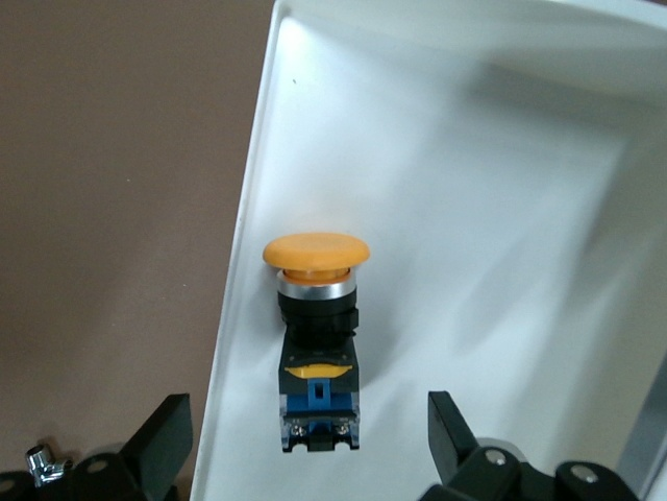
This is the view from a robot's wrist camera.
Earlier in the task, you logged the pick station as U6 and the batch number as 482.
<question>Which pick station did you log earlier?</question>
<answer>Station U6.</answer>
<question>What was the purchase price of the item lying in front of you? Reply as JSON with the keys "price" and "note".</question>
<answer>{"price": null, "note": "I can't tell the price from the photo."}</answer>
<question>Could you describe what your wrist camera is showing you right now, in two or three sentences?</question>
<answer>I see a white tray on a brown surface, with a push button lying inside it. The button has a wide yellow-orange cap, a silver collar and a black and blue body. Parts of my black gripper show along the bottom edge of the view.</answer>
<question>Estimate the camera's range to the button near x=314, y=335. I need it in m.</question>
<answer>0.160 m</answer>
<question>Say how much deeper point x=108, y=115 sits than point x=373, y=110. I need it in m.</question>
<answer>0.178 m</answer>
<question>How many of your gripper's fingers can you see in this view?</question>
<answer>I can see two gripper fingers.</answer>
